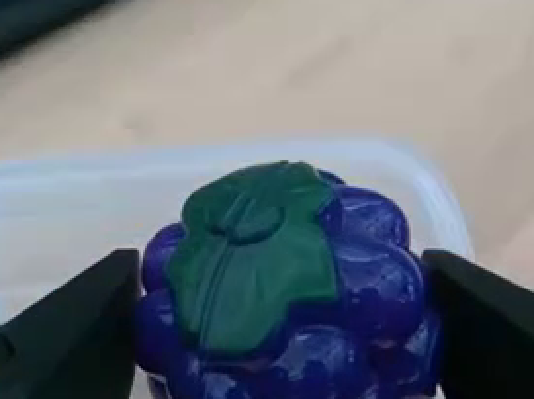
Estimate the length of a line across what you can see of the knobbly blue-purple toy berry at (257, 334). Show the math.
Real size ~ 4.2 cm
Endpoints: (135, 334), (439, 334)
Size in the image = 439 - 135 = 304 px
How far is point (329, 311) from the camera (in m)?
0.08
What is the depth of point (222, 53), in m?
0.24
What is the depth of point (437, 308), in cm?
9.6
